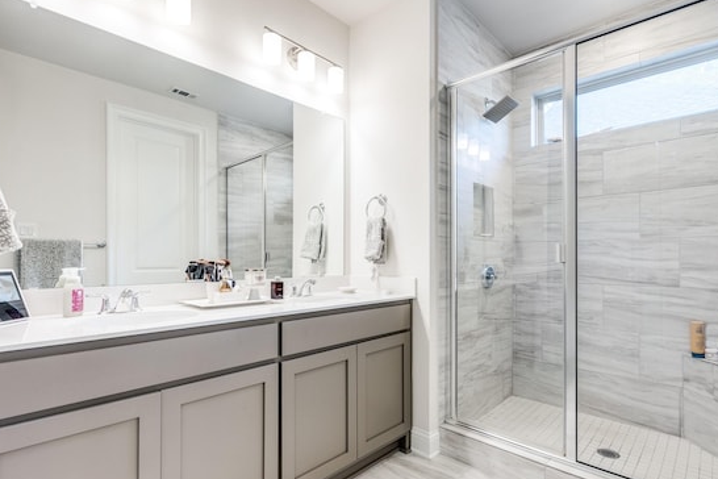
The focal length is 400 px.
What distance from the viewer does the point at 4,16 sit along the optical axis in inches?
59.6

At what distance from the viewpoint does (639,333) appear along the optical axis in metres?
2.45

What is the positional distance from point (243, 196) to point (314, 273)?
64cm

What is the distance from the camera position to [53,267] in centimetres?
157

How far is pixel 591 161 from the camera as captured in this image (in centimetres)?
260

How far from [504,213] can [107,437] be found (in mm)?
2296

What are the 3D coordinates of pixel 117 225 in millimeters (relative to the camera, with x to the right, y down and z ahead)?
(-1026, -56, 1747)

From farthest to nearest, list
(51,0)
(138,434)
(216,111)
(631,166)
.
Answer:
(631,166), (216,111), (51,0), (138,434)

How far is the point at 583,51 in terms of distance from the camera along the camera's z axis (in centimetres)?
210

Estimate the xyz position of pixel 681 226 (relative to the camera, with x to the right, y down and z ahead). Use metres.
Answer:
(1.95, -0.07, 2.29)

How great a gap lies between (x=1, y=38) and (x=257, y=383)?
155 centimetres

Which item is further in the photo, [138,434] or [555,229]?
[555,229]

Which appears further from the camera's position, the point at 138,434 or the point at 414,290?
the point at 414,290

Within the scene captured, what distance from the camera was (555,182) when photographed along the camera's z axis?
7.03 ft

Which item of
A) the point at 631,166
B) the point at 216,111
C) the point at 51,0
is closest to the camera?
the point at 51,0

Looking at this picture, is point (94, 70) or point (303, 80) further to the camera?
point (303, 80)

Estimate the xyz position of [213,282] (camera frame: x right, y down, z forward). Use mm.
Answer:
(-706, 211, 1966)

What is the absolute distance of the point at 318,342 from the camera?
178 centimetres

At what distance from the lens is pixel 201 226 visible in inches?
79.1

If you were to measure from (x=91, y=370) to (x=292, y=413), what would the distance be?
0.78 m

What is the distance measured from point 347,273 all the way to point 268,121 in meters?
1.05

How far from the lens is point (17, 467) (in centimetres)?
106

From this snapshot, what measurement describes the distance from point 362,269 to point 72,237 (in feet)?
4.98
